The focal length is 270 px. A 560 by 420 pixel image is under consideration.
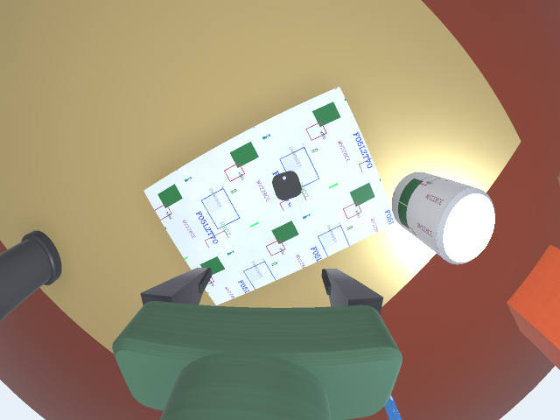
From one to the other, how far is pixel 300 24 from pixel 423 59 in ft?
0.503

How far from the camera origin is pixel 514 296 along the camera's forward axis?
4.386ft

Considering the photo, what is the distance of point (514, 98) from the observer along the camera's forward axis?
1011 millimetres

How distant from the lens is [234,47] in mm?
256

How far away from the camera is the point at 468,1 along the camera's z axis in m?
0.871

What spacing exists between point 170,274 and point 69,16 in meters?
0.399

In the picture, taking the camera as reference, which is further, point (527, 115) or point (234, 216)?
point (527, 115)

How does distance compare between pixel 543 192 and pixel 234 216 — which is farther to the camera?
pixel 543 192

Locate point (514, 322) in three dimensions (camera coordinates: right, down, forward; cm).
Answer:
(186.7, 89.7, 143.9)

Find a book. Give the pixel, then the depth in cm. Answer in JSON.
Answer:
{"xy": [247, 211], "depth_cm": 28.0}

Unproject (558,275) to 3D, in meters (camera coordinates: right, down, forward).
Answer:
(1.884, 0.441, 1.079)

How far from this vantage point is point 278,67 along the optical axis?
26.4 centimetres

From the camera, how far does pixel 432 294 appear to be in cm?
129.8

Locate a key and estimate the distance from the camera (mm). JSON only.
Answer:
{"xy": [288, 190], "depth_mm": 271}

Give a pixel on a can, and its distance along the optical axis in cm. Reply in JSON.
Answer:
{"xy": [444, 215], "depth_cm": 19.9}

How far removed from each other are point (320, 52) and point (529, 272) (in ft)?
7.053

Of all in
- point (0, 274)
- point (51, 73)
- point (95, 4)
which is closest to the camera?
point (0, 274)

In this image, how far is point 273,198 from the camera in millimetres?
277

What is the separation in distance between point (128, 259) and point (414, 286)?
1371mm

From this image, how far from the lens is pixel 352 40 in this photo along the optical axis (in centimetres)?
25.6
